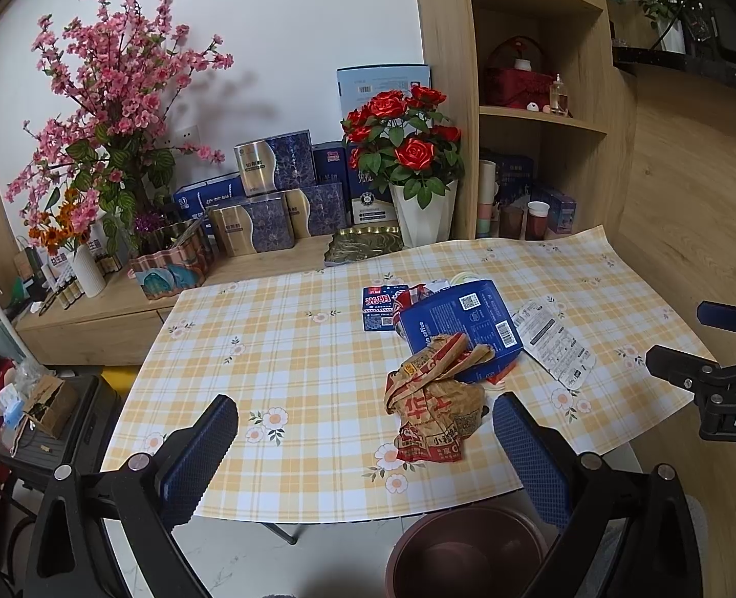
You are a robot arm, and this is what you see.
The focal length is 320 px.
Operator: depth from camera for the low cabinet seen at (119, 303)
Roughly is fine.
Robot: about 802 millimetres
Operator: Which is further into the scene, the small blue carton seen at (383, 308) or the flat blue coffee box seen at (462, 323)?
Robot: the small blue carton
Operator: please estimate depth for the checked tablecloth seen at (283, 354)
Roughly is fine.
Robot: about 526 millimetres
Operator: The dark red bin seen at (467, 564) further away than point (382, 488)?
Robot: yes
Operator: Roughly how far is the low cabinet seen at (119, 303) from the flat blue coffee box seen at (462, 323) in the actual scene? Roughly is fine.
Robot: about 1021 millimetres
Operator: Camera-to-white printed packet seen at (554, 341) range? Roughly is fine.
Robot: about 466 millimetres
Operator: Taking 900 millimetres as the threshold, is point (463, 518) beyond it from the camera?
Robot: no
